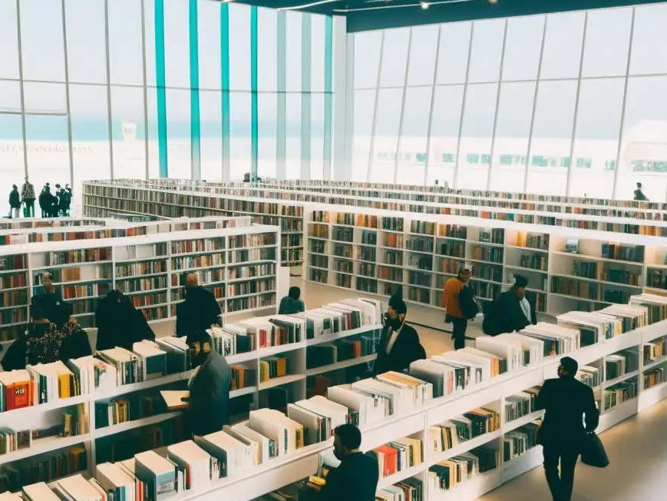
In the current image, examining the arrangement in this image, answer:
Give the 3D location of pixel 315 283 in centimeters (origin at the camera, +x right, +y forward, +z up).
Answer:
(-35, 1314, -63)

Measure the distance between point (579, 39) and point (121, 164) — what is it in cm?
1423

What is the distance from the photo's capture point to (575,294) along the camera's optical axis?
32.0 ft

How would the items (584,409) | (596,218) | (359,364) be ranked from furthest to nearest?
(596,218) > (359,364) > (584,409)

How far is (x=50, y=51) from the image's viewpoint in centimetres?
1997

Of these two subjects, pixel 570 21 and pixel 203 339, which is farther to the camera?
pixel 570 21

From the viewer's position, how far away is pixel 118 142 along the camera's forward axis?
2156 centimetres

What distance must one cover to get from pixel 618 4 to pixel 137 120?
14.5 m

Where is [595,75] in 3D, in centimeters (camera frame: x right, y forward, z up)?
(716, 1856, 478)

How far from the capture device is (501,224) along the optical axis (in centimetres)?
1066

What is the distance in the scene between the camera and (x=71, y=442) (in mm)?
5269

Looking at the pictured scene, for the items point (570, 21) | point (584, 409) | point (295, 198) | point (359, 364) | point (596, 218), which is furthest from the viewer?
point (570, 21)

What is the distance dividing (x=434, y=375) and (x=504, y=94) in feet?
55.2

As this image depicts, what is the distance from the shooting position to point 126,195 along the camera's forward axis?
17.7 metres

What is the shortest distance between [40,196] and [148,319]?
1050 centimetres

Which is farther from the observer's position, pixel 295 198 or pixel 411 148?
pixel 411 148

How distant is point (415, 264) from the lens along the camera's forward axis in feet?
37.8

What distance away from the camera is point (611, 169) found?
736 inches

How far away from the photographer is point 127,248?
990 cm

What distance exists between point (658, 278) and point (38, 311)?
7.63 metres

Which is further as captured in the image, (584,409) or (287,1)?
(287,1)

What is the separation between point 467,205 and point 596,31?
24.0ft

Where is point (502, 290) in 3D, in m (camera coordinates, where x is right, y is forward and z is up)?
(2.59, 10.46, -0.62)
